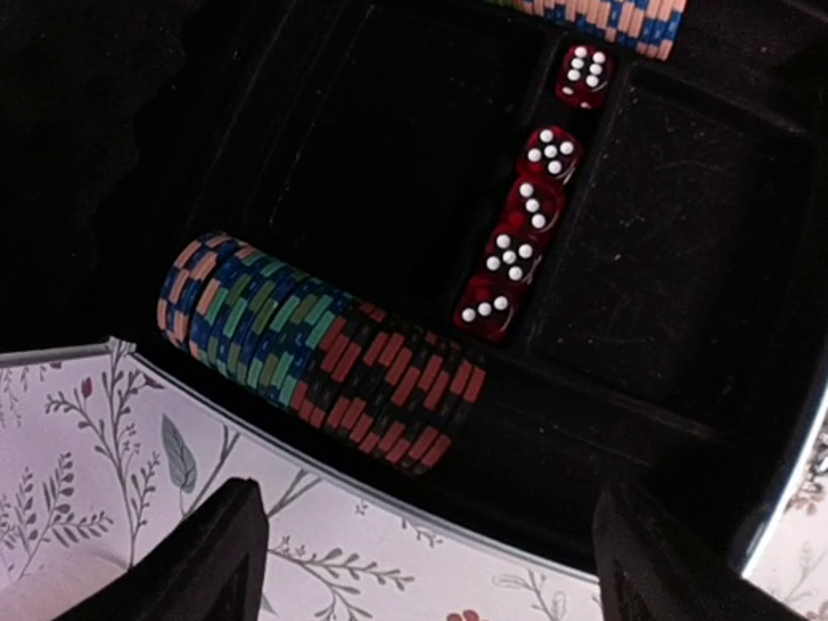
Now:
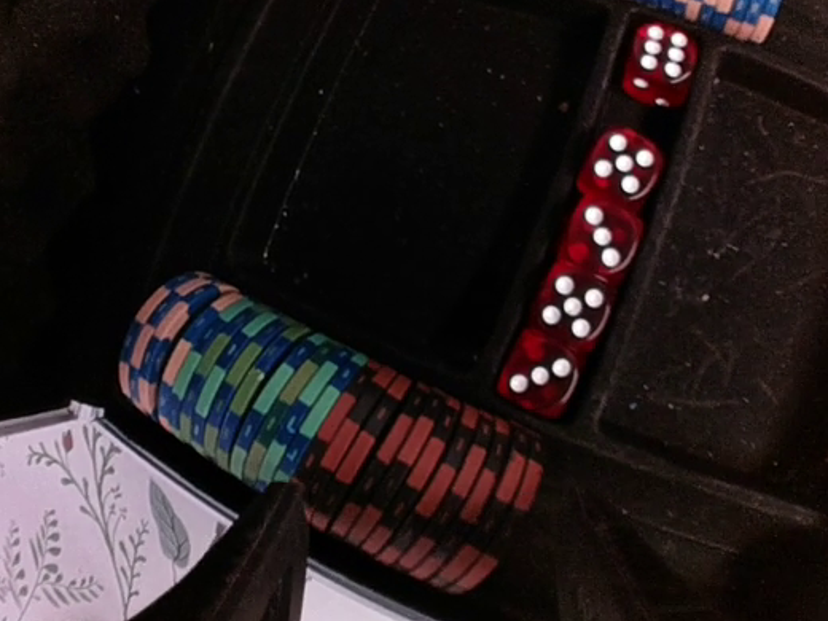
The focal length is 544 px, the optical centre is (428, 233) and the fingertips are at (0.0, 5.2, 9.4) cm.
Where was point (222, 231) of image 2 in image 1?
[239, 200]
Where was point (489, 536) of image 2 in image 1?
[445, 420]
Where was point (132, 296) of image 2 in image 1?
[169, 249]
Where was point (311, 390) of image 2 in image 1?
[313, 314]
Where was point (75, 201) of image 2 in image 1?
[121, 174]
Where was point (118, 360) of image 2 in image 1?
[158, 298]
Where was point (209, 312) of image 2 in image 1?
[233, 259]
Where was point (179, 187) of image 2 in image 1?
[210, 163]
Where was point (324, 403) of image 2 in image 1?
[323, 323]
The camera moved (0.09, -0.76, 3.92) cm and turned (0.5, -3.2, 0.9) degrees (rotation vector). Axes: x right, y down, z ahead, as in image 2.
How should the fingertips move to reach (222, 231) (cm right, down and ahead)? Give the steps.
Same point in image 1: (239, 200)
Lens distortion: small
With the camera's turn undone = (239, 200) rotated by (-0.5, 3.2, -0.9) degrees = (272, 208)
Shift in x = 272 - 222 = 50 px
Pixels from centre = 272 - 428 = -156 px
Depth = (focal length × move right - pixels from centre × move ahead) / shift = (544 × 0.09 - (-156) × 3.92) / 50 = (48.96 - (-611.52)) / 50 = 660.48 / 50 = 13.2 cm
Right of the camera ≈ -5.3 cm
Down from the camera ≈ 0.0 cm
Offset = (right, down, depth) - fingertips = (-5.3, 0.0, 13.2) - (0.0, 5.2, 9.4) = (-5.3, -5.2, 3.8) cm
Between the fingers? no
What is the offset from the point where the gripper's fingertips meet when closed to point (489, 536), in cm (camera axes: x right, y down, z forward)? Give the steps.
Same point in image 1: (445, 420)
Lens distortion: too large to triangulate
Depth ≈ 8.8 cm
Right of the camera ≈ 1.1 cm
Down from the camera ≈ 5.5 cm
Offset = (right, down, depth) - fingertips = (1.1, 5.5, 8.8) - (0.0, 5.2, 9.4) = (1.1, 0.3, -0.6) cm
Between the fingers? yes
